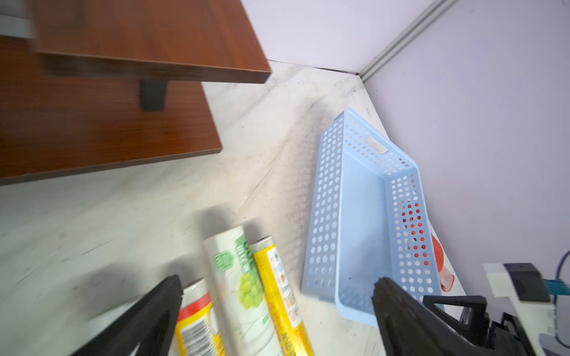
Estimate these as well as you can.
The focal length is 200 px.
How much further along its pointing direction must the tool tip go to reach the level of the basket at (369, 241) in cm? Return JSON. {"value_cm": 24.8}
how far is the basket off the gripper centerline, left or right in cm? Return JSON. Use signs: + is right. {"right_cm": 18.2}
